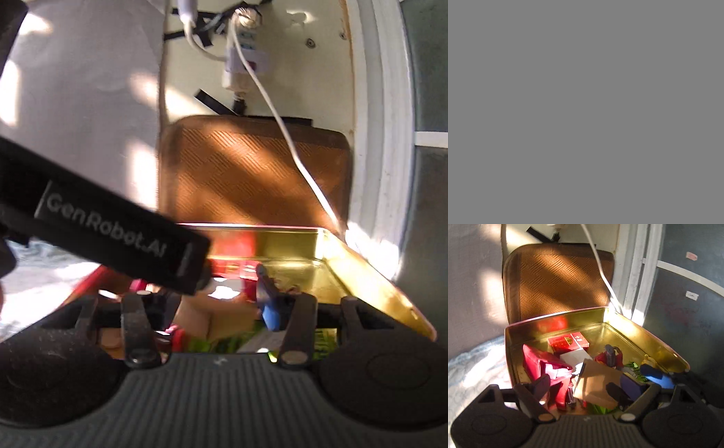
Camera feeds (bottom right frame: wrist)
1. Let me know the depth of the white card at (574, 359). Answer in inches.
10.9 inches
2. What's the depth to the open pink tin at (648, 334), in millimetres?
313 millimetres
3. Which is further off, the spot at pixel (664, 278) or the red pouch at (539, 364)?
the spot at pixel (664, 278)
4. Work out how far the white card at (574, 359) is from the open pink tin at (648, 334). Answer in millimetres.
186 millimetres
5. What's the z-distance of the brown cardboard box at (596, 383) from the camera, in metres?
0.196 metres
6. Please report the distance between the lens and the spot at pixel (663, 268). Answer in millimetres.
343 millimetres
